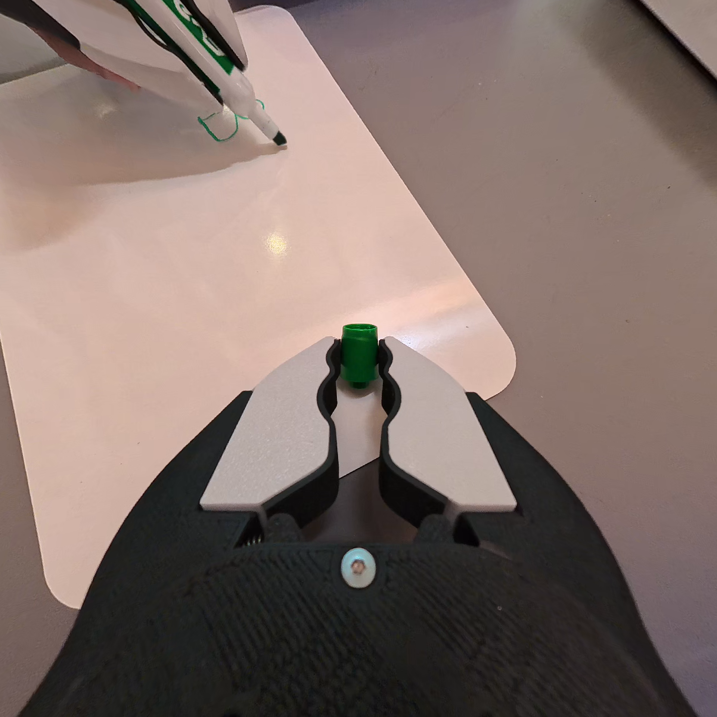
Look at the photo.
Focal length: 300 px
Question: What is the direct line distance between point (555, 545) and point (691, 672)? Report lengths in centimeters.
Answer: 14.1

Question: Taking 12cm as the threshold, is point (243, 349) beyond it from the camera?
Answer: Yes

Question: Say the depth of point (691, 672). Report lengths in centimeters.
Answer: 11.7

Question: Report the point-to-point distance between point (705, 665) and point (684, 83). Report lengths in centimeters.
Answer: 33.5

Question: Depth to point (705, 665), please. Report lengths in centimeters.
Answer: 11.8

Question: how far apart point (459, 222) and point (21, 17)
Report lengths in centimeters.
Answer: 21.0

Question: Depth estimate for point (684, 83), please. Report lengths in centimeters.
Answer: 20.7

